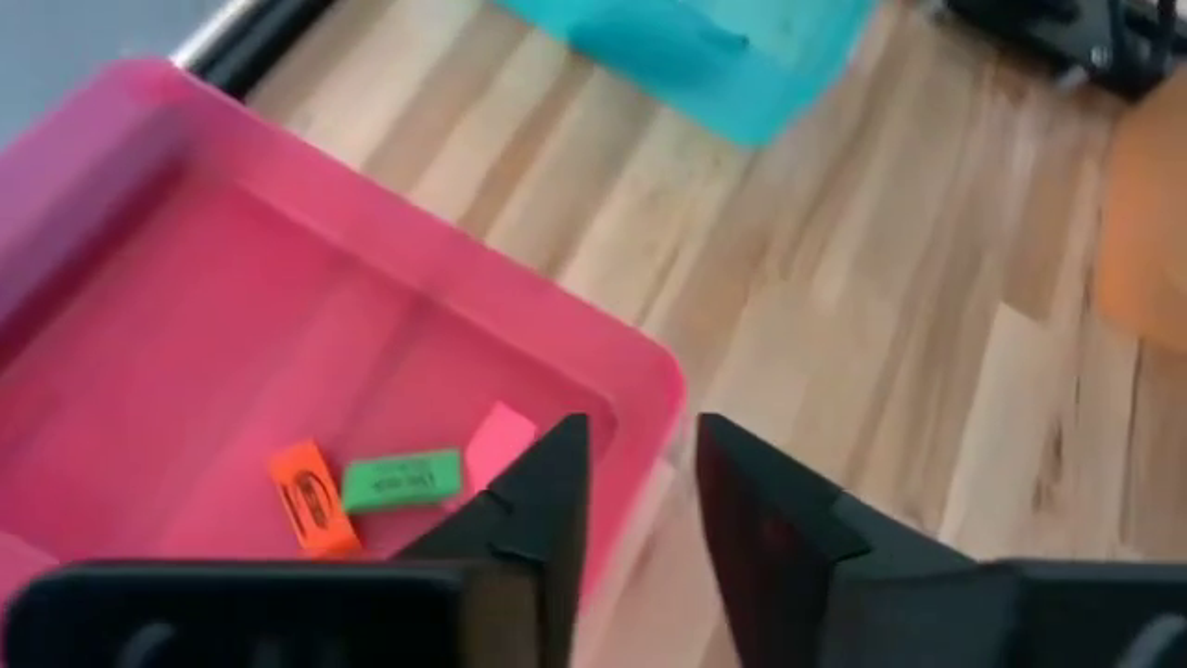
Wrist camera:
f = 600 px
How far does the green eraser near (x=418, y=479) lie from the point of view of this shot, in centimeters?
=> 25.0 cm.
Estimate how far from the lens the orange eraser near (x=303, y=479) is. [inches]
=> 9.8 in.
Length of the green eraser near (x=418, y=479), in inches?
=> 1.9 in.
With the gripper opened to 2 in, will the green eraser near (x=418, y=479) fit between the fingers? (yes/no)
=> Yes.
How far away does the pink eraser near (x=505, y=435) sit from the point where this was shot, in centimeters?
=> 26.7 cm.
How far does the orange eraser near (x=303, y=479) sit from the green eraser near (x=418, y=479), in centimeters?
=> 4.7 cm.
